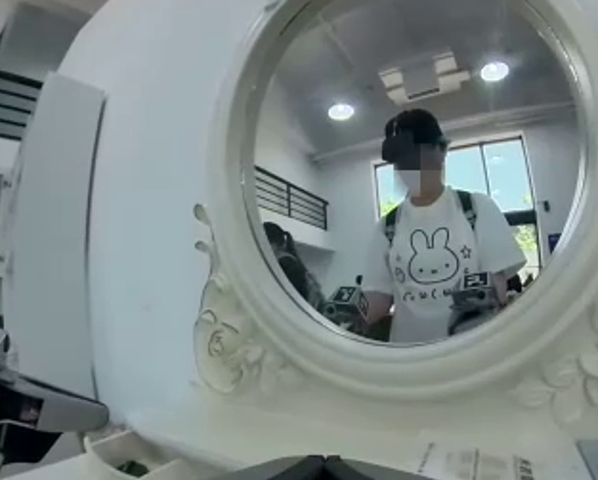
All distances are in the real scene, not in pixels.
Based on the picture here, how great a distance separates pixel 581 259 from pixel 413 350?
0.177 metres

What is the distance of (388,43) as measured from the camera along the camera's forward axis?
39.0 centimetres

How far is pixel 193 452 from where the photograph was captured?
0.249 meters

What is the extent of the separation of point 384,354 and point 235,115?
41.9 centimetres

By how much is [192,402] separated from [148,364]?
0.906 feet

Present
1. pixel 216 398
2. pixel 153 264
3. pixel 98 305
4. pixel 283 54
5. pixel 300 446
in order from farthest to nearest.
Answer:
pixel 98 305
pixel 153 264
pixel 283 54
pixel 216 398
pixel 300 446

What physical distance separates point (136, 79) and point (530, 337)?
46.43 inches

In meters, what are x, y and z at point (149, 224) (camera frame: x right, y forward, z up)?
(-0.345, 0.650, 0.045)

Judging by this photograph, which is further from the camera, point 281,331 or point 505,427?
point 281,331

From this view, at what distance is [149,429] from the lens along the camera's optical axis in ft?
1.001

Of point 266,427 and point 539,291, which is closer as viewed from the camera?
point 539,291

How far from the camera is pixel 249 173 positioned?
47.3cm

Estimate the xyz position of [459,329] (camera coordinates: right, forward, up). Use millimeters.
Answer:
(159, 249, -84)

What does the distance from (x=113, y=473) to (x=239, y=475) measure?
276 mm

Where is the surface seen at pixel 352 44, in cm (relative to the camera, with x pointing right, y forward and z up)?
(7.7, 42.7, 31.0)

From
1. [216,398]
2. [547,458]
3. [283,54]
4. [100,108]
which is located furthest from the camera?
[100,108]

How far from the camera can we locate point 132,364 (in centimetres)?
65.5

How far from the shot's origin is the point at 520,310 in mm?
203

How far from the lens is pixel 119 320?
718mm

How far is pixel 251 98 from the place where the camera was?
483 mm

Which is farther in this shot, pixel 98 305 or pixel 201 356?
pixel 98 305

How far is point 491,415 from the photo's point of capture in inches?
7.90

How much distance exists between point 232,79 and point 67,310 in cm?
89.3
